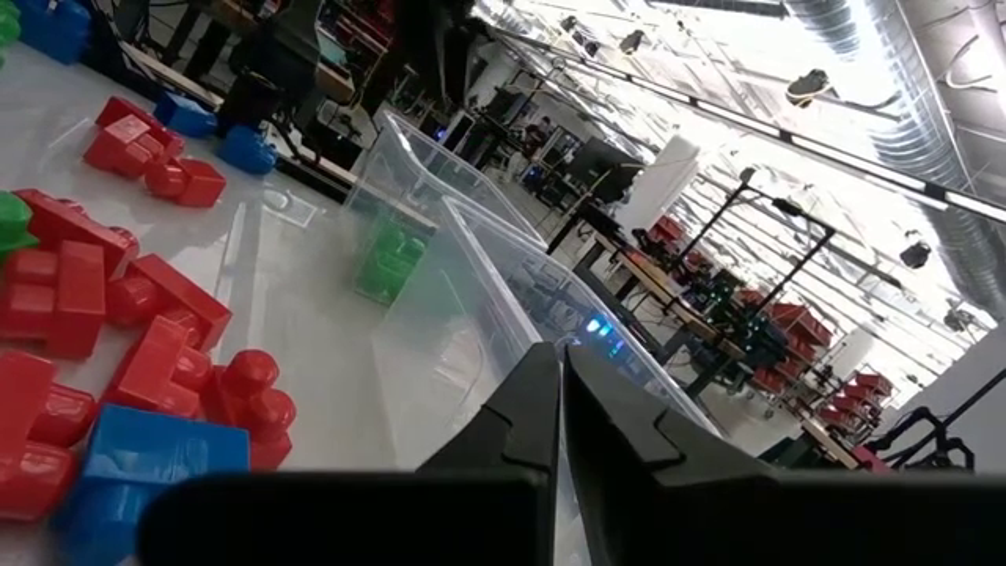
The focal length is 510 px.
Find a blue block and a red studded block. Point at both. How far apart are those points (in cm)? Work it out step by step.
Blue block: pixel (179, 112), depth ≈ 57.7 cm
Red studded block: pixel (162, 374), depth ≈ 25.2 cm
Offset in the image plane ≈ 31.3 cm
Depth offset = 57.7 - 25.2 = 32.5 cm
Total distance = √(offset in the image plane² + depth offset²) = √(31.3² + 32.5²) = 45.1 cm
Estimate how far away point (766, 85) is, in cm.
464.2
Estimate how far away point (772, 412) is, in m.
4.08
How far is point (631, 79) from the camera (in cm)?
538.1
